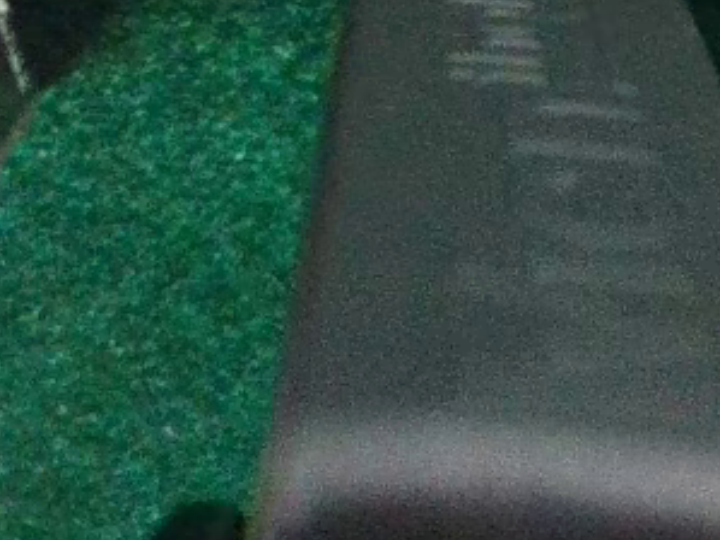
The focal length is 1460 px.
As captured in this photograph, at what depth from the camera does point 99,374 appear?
0.642 feet

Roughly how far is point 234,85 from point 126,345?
1.52 inches

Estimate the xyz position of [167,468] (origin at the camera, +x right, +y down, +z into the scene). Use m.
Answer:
(-0.026, 0.027, 0.201)

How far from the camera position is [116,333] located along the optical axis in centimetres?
19.3

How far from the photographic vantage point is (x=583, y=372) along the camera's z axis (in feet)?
0.27

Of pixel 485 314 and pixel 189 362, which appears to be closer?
pixel 485 314

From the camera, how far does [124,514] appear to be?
204 millimetres

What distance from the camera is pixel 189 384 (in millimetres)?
196

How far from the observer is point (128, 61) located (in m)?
0.18

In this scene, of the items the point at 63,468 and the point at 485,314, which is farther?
the point at 63,468

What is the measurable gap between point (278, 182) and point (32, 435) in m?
0.05

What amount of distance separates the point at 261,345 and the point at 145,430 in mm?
20

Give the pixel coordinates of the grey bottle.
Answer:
(559, 312)

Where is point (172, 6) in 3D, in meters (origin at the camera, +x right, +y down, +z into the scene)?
(-0.022, -0.032, 0.177)

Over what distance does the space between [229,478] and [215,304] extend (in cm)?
2.6

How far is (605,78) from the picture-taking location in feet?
0.39

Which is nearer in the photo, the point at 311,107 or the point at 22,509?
the point at 311,107

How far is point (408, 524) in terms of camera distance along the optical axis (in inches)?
3.00
